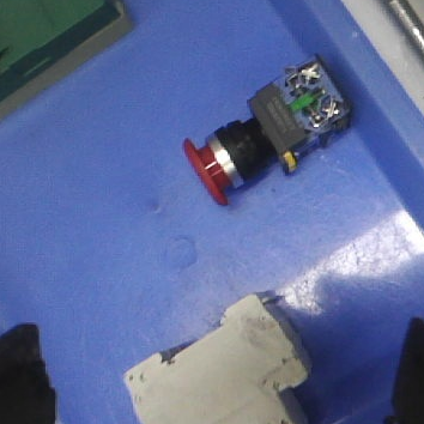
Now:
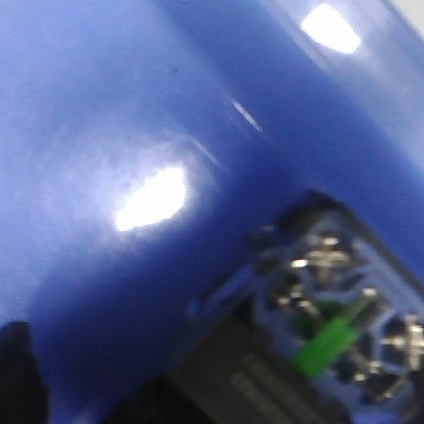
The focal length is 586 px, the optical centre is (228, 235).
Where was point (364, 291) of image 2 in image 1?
[318, 85]
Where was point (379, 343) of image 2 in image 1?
[319, 105]
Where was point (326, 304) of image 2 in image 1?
[304, 88]
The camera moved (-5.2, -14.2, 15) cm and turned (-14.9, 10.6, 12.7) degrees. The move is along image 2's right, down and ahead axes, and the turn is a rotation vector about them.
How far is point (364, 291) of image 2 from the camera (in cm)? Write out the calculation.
Same point in image 1: (318, 85)
Lens distortion: small
Without the rotation = (318, 85) rotated by (14.9, -10.6, -12.7) degrees = (156, -97)
Disparity in y = -97 - 291 = -388 px
Pixels from centre = -97 - 235 = -332 px
Depth = (focal length × move down - pixels from centre × move ahead) / disparity = (586 × (-14.2) - (-332) × 15) / (-388) = (-8321.2 - (-4980)) / (-388) = -3341.2 / (-388) = 8.6 cm
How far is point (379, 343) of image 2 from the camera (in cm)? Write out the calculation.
Same point in image 1: (319, 105)
Lens distortion: small
Without the rotation = (319, 105) rotated by (14.9, -10.6, -12.7) degrees = (162, -73)
Disparity in y = -73 - 343 = -416 px
Pixels from centre = -73 - 235 = -308 px
Depth = (focal length × move down - pixels from centre × move ahead) / disparity = (586 × (-14.2) - (-308) × 15) / (-416) = (-8321.2 - (-4620)) / (-416) = -3701.2 / (-416) = 8.9 cm
